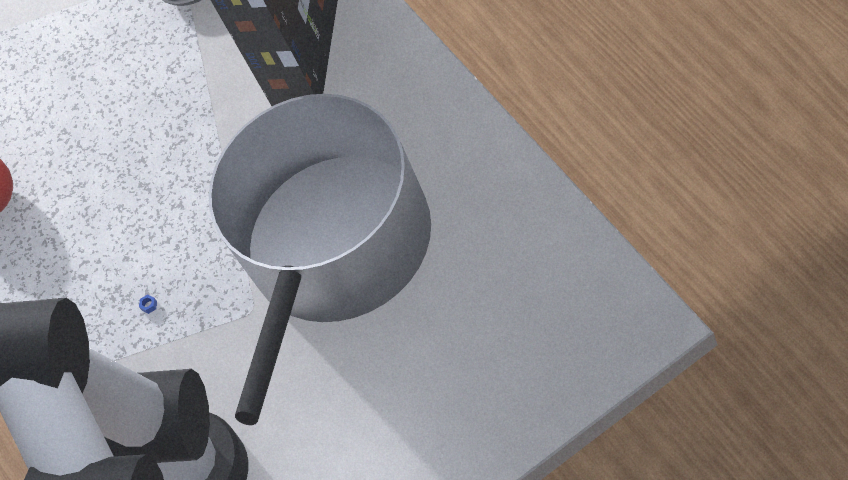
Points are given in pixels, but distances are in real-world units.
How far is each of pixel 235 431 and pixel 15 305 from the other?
1.488ft

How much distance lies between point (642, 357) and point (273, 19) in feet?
1.636

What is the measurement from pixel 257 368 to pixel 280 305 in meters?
0.075

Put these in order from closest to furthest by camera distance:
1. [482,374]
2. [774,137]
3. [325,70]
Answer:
[482,374]
[325,70]
[774,137]

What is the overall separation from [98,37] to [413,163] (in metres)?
0.426

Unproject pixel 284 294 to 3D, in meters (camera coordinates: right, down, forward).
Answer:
(-0.132, 0.052, 2.149)

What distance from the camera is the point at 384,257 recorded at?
2.201m

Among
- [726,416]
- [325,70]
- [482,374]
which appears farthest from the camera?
[726,416]

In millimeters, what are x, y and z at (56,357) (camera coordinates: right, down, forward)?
(-292, 93, 1800)

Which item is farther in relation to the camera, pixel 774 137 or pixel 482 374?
pixel 774 137

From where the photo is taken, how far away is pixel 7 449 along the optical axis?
309.9 centimetres

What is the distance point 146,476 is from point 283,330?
1.239 feet

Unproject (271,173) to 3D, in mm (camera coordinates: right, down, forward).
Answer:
(-157, -68, 2332)

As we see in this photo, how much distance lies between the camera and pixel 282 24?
228.4 cm

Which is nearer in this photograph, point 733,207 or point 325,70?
point 325,70

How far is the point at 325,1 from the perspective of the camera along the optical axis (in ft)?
7.936

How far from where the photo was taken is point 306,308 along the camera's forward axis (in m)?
2.242

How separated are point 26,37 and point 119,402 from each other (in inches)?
28.16

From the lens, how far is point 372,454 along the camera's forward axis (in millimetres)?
2177

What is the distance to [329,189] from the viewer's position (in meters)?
2.337

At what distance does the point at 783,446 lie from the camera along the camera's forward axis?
9.219ft

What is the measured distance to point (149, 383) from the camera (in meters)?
2.044

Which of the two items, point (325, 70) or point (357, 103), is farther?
point (325, 70)
